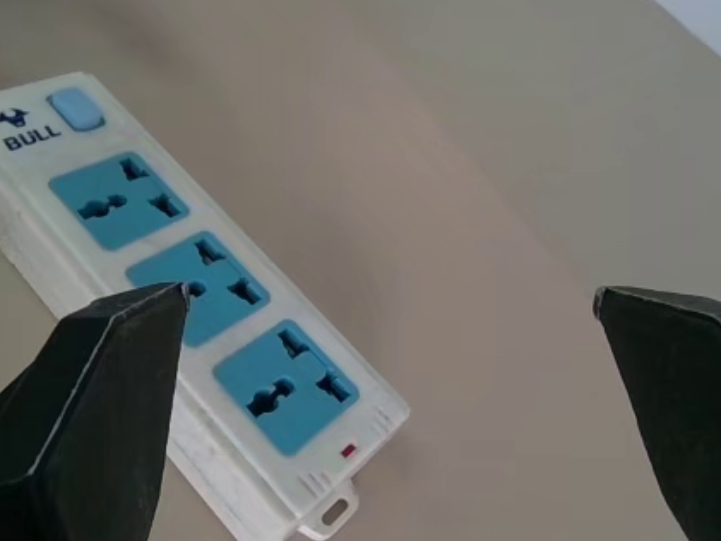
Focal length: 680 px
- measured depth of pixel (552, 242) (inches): 15
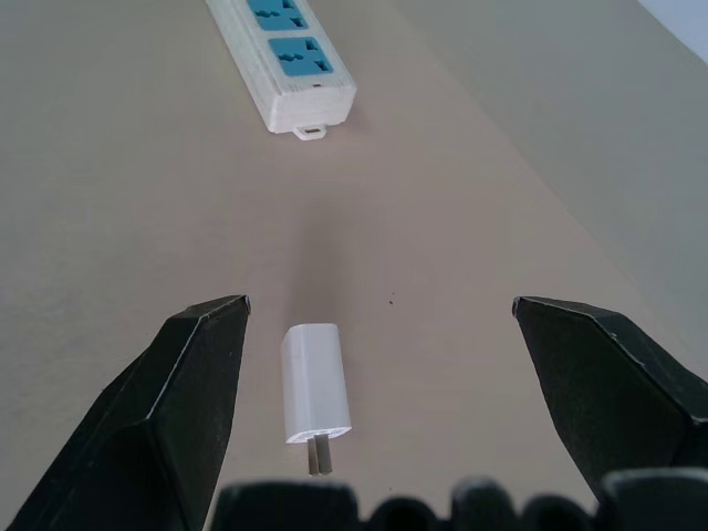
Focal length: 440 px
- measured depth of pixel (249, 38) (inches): 10
